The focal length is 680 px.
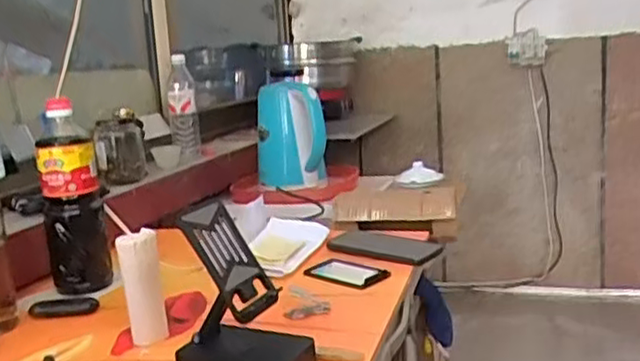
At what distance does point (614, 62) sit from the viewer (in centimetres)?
156.3

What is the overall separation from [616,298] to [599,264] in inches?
7.37

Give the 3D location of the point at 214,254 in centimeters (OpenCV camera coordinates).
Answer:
(-9.9, 6.8, 63.1)

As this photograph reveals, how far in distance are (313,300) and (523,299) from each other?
1.371m

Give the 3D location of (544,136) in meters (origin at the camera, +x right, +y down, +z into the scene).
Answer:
(0.597, -0.118, 1.797)

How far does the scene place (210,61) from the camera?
7.096ft

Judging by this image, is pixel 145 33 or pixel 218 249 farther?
pixel 145 33

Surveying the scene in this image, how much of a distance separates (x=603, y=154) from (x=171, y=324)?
145.2cm

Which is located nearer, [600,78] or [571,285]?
[600,78]

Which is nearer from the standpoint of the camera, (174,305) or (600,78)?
(174,305)

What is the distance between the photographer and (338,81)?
2.097m

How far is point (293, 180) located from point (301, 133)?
15.8 cm

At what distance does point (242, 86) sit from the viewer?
2204mm

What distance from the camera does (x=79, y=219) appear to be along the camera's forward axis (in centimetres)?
92.2

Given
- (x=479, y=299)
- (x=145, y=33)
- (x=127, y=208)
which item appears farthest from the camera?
(x=479, y=299)

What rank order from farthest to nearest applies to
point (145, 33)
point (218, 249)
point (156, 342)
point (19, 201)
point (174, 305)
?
point (145, 33) → point (19, 201) → point (174, 305) → point (156, 342) → point (218, 249)

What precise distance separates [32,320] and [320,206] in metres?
0.662

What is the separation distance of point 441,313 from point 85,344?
36.14 inches

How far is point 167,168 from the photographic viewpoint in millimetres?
1414

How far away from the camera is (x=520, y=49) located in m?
1.707

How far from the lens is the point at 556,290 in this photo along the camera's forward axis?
2.085 m

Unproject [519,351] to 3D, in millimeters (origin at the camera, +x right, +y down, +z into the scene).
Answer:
(504, 432, 1709)

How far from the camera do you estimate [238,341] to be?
2.179 feet
